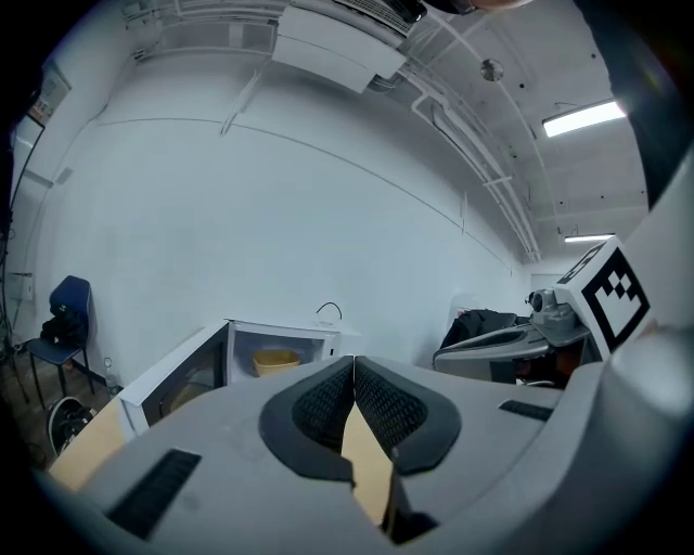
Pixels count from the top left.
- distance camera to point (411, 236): 54in
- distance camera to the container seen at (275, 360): 21in
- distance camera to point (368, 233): 46in
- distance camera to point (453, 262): 65in
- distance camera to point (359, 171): 45in
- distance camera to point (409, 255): 54in
